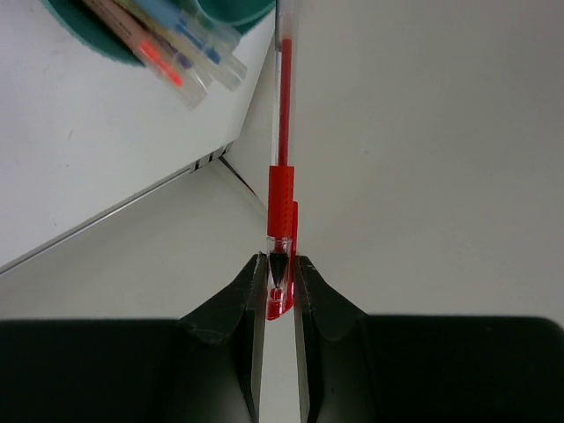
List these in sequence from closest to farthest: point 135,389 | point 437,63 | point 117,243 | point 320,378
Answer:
point 135,389
point 320,378
point 437,63
point 117,243

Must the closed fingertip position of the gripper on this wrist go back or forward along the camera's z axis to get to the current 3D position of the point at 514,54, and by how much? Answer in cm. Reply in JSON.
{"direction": "forward", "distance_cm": 9.7}

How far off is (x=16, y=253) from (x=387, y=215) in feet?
1.47

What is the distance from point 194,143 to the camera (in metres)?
0.49

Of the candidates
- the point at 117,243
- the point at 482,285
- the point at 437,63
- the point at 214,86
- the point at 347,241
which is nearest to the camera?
the point at 437,63

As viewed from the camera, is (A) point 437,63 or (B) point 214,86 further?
(B) point 214,86

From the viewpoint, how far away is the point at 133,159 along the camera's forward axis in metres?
0.42

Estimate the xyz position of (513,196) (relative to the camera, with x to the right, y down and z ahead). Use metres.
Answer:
(0.204, -0.011, 0.298)

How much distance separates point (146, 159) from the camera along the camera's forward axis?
1.435 ft

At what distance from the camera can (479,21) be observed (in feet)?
0.82

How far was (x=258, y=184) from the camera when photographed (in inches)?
24.90

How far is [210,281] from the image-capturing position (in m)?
0.59

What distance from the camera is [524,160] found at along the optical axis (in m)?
0.28

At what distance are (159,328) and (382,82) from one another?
352 mm

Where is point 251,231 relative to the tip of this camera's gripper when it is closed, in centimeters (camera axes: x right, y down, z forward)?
(-5.0, 1.8, 49.2)

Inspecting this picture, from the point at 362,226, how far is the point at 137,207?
380 mm

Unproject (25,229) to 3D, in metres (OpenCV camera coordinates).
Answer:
(-0.282, 0.022, 0.382)

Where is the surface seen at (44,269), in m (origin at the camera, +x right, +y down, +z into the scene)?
(-0.357, 0.090, 0.523)

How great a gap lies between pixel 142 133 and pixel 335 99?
0.22 metres

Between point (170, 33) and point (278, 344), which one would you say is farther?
point (278, 344)

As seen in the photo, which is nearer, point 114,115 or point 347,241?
point 114,115

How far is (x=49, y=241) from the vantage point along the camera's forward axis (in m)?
0.45

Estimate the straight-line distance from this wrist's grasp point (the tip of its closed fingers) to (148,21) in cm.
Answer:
11.8

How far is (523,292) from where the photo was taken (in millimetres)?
338

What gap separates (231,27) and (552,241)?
0.31 metres

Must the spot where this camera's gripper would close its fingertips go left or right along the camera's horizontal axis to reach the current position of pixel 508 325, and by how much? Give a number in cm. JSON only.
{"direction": "right", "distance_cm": 2.2}

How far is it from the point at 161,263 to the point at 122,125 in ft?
0.94
